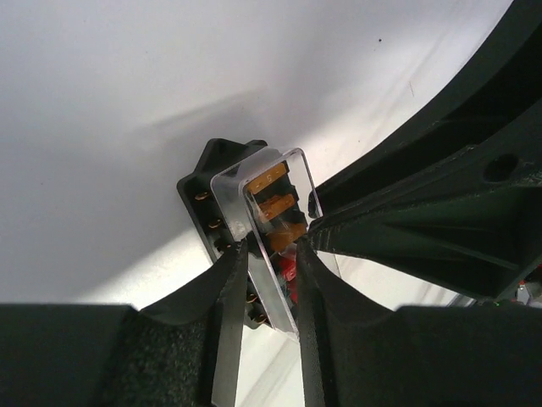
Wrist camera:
Looking at this photo, would you say the spot at 383,293 is nearer to the camera than the fuse box near 212,165? (yes/no)

No

From this vantage point, how far off is the table near 127,102 in centimeters? Tell me briefly.

Roughly 13.9 cm.

Compute the depth of the spot at 467,27 in camera coordinates. [centimeters] Tell me briefly.

Somewhere near 30.5 cm.

Which of the spot at 345,67 and the spot at 125,114 is at the greater distance from the camera? Tell me briefly.

The spot at 345,67 is farther.

How far is the spot at 39,296 from me, looking through this camera in centimeters? Tell me briefly.

Somewhere near 12.9 cm.

Under 20 cm from the camera, the spot at 192,30? (yes/no)

Yes

